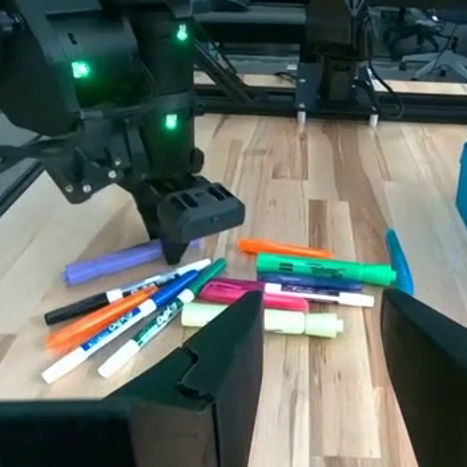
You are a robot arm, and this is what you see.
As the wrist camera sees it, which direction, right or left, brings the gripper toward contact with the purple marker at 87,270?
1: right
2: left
2: left
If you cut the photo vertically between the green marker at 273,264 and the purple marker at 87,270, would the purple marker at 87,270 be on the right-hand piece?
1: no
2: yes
1: no
